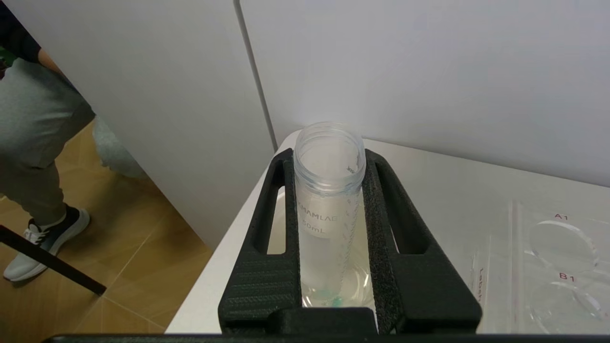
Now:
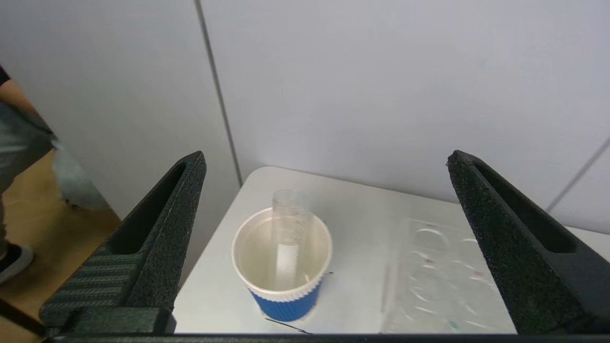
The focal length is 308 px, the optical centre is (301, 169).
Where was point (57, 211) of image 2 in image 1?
[109, 178]
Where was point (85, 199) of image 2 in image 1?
[123, 166]
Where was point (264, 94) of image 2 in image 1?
[302, 28]
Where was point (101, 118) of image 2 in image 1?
[122, 75]
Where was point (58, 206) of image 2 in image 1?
[110, 173]
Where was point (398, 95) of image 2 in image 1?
[505, 14]
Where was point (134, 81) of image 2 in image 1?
[146, 24]
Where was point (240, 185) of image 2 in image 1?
[275, 149]
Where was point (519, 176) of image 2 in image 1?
out of view
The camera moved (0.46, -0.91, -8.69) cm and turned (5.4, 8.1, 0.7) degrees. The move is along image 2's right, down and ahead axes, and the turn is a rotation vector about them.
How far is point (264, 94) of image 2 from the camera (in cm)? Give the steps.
Match in image 1: (302, 28)
Lens distortion: small
Corrected for the turn = (302, 28) rotated by (-5.4, -8.1, -0.7) degrees = (257, 61)
Parallax in y = 61 - 94 = -33 px
Pixels from centre = 61 - 169 = -108 px
Depth = (focal length * move down - pixels from centre * move ahead) / parallax = (308 * (-0.91) - (-108) * (-8.69)) / (-33) = (-280.28 - 938.52) / (-33) = -1218.8 / (-33) = 36.9 cm
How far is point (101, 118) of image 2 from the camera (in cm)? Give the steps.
Match in image 1: (122, 75)
Lens distortion: small
Corrected for the turn = (122, 75) rotated by (-5.4, -8.1, -0.7) degrees = (63, 101)
Parallax in x = 63 - 101 = -38 px
Pixels from centre = 63 - 301 = -238 px
Depth = (focal length * move right - pixels from centre * move ahead) / parallax = (308 * 0.46 - (-238) * (-8.69)) / (-38) = (141.68 - 2068.22) / (-38) = -1926.54 / (-38) = 50.7 cm
